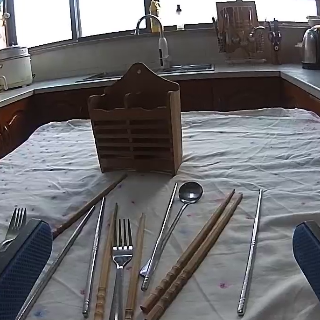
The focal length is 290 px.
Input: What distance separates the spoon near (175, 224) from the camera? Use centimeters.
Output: 35.6
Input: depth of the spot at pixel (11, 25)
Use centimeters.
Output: 216.6
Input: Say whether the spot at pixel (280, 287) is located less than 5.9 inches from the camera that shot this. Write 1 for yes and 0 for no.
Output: 0
